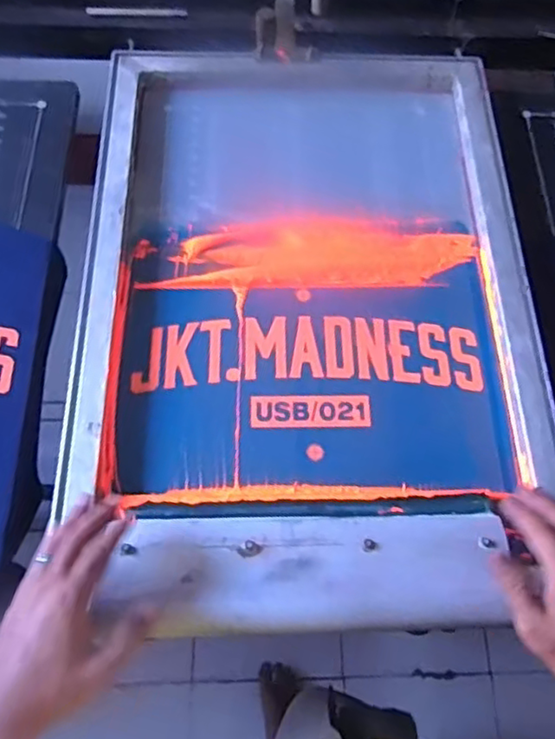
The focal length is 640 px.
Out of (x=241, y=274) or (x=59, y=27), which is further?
(x=59, y=27)

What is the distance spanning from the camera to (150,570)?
1.745 feet

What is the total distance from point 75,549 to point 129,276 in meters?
0.306

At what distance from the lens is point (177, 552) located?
54.4 cm

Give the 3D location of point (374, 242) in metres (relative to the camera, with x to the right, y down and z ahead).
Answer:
(0.111, -0.145, 0.722)

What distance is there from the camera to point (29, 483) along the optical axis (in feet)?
2.037

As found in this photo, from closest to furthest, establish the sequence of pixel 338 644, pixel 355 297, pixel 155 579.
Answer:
pixel 155 579, pixel 355 297, pixel 338 644

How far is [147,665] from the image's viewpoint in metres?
1.206

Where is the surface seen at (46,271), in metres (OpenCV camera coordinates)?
(-0.246, -0.106, 0.693)

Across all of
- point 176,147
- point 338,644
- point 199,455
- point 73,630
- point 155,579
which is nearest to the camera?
point 73,630

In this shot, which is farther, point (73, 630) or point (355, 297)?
point (355, 297)

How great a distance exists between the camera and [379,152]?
0.782 m

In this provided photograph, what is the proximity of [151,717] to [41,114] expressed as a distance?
1.083 metres

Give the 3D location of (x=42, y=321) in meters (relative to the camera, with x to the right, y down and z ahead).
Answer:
(-0.249, -0.052, 0.691)

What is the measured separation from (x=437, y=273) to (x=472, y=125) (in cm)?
21.0

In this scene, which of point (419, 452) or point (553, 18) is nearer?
point (419, 452)

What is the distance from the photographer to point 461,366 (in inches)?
25.65

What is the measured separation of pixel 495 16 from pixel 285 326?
0.568 m

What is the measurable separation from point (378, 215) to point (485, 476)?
0.325 m

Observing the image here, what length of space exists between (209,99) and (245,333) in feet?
1.096

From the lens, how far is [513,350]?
0.628 meters

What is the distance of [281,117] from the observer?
2.623 feet

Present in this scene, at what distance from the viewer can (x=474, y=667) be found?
1.239 m
